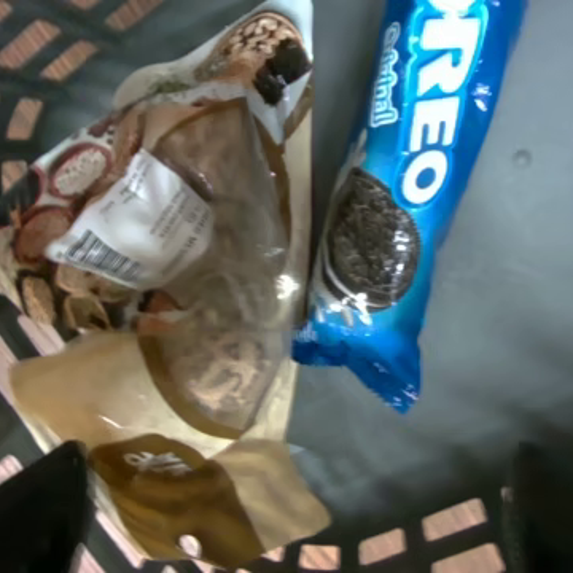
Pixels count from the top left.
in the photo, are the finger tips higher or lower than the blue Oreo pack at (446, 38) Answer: lower
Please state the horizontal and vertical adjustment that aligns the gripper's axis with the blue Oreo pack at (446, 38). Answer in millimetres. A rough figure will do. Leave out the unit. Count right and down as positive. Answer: [47, -72]
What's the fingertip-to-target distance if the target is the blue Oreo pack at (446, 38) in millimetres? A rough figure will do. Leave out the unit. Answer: 132
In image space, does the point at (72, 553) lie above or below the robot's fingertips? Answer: below
